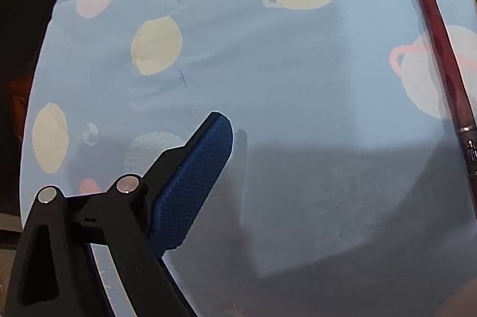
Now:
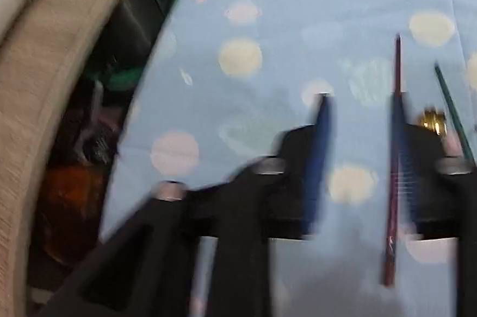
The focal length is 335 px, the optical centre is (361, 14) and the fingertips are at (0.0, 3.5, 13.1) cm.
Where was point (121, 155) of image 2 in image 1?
[53, 15]
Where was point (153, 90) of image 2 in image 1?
out of view
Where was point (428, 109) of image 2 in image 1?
out of view
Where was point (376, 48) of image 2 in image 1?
out of view
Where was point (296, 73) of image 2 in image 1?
out of view
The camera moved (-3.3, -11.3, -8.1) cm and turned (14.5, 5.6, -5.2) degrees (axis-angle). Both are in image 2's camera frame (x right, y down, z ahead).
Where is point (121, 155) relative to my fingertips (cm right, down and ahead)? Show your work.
In image 1: (53, 15)
Lens distortion: too large to triangulate
Estimated depth ≈ 23.1 cm
Right of the camera ≈ -22.2 cm
Down from the camera ≈ 13.1 cm
Offset = (right, down, depth) − fingertips = (-22.2, 13.1, 23.1) − (0.0, 3.5, 13.1) = (-22.2, 9.6, 10.0) cm
Between the fingers? no
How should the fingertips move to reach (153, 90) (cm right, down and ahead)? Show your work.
In image 1: out of view, so can't triangulate
Estimated depth ≈ 28.2 cm
Right of the camera ≈ -20.8 cm
Down from the camera ≈ 7.6 cm
Offset = (right, down, depth) − fingertips = (-20.8, 7.6, 28.2) − (0.0, 3.5, 13.1) = (-20.8, 4.1, 15.1) cm
Between the fingers? no
